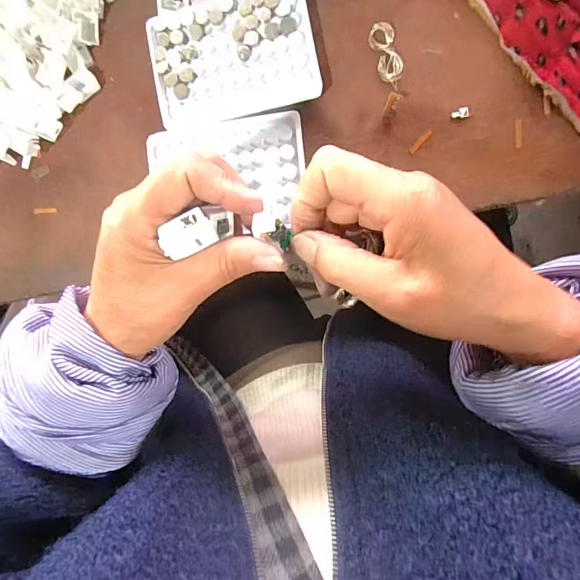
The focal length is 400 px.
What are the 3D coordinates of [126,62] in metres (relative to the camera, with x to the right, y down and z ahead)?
(-0.148, -0.204, 0.346)

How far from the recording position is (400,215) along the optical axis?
180mm

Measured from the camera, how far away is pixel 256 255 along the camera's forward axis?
0.205m

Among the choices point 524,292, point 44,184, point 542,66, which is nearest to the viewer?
point 524,292

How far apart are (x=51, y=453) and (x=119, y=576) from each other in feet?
0.295

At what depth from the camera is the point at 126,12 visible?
0.344 meters

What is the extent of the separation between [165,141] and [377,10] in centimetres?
20.5

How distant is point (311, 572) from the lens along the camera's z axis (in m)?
0.204

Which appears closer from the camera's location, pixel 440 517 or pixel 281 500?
pixel 440 517

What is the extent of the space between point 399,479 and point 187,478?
0.404 feet

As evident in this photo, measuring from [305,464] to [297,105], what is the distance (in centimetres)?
27.3

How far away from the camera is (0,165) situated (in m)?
0.351

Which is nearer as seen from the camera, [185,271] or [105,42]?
[185,271]

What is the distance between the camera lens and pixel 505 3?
316mm

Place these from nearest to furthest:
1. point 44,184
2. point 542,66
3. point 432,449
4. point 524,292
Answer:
point 524,292, point 432,449, point 542,66, point 44,184

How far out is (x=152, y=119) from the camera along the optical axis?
1.146 feet

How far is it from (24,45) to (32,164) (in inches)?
3.84

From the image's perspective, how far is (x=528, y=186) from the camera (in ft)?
1.062

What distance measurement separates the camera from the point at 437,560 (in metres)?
0.198

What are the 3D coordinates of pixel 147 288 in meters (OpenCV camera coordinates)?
(-0.075, -0.001, 0.205)

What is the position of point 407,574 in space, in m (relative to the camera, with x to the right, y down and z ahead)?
(0.055, 0.136, 0.199)

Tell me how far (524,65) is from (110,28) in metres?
0.345

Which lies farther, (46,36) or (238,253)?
(46,36)
